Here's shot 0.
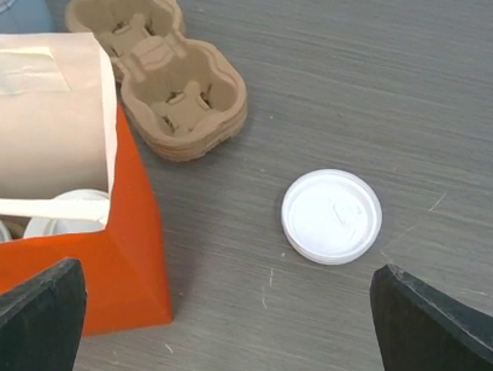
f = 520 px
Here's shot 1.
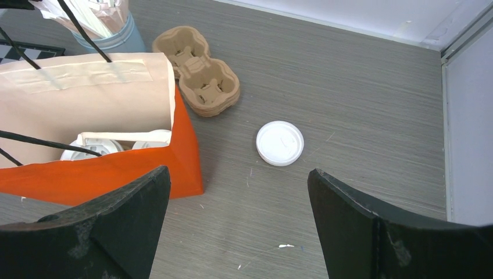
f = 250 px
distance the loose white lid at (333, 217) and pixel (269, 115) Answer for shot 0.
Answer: approx. 140 millimeters
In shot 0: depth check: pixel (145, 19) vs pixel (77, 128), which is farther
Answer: pixel (145, 19)
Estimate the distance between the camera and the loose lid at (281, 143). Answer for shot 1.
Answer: approx. 500 millimeters
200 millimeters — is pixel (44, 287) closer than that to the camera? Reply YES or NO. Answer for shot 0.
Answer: YES
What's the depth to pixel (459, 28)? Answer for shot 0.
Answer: approx. 625 millimeters
